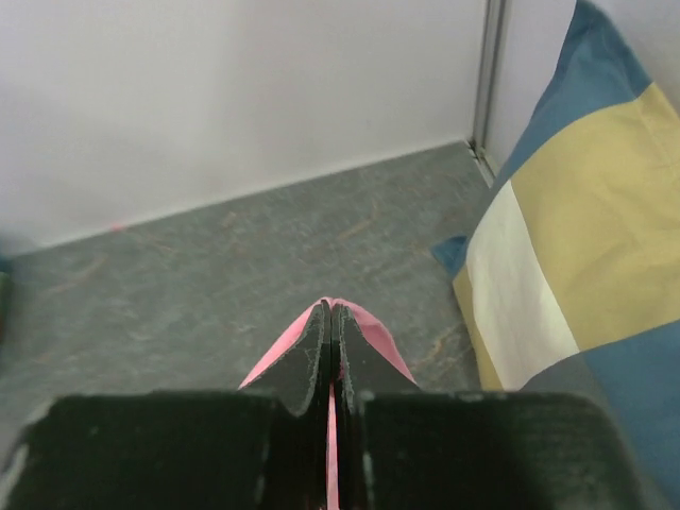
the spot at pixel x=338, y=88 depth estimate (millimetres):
712
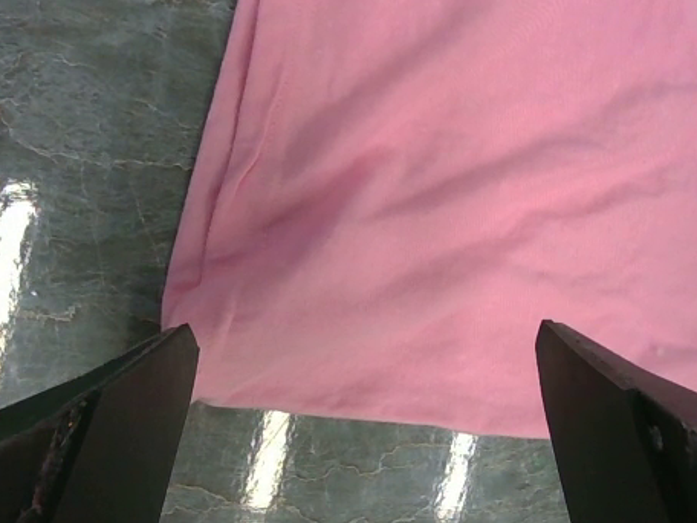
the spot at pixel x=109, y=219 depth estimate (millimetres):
215
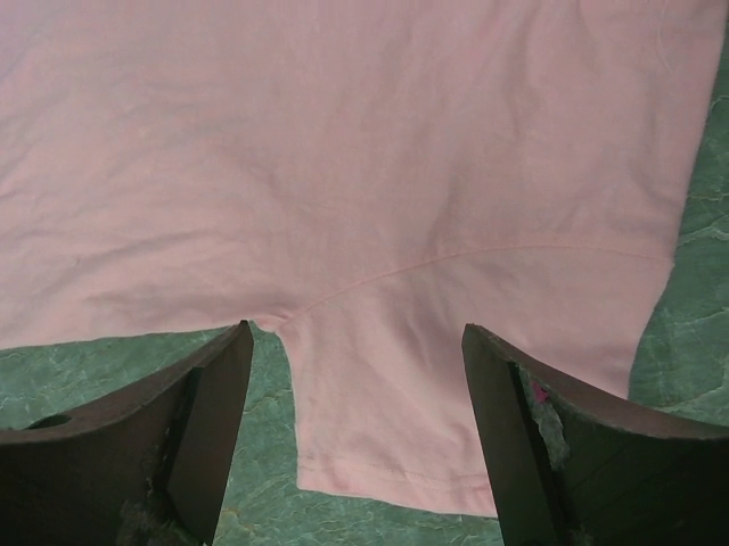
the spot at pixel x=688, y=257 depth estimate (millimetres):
213
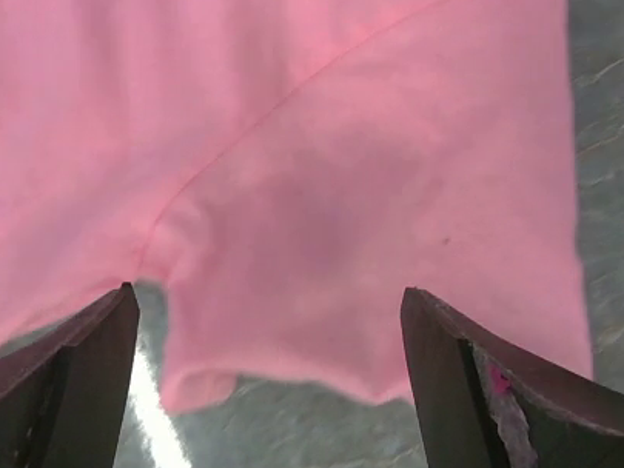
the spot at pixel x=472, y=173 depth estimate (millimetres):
242
